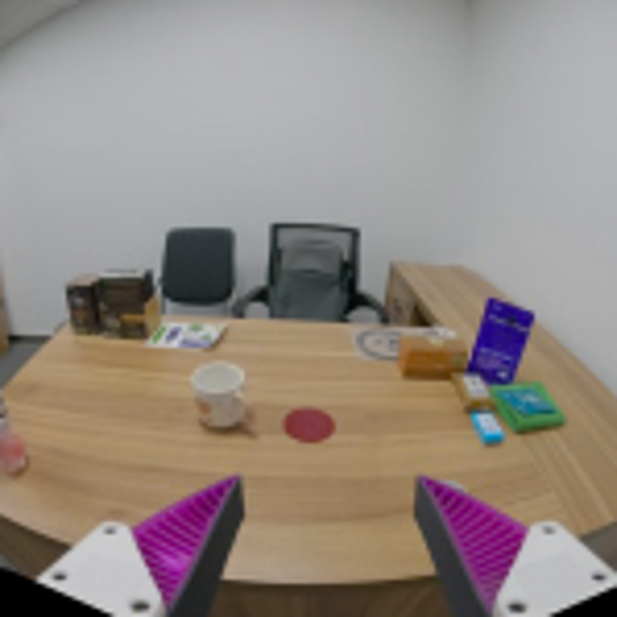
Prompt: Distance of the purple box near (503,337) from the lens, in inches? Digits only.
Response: 29.3

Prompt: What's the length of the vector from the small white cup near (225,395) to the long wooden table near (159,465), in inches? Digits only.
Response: 6.3

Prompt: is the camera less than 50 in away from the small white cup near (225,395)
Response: yes

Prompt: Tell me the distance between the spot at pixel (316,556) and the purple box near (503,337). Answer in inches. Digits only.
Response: 24.6

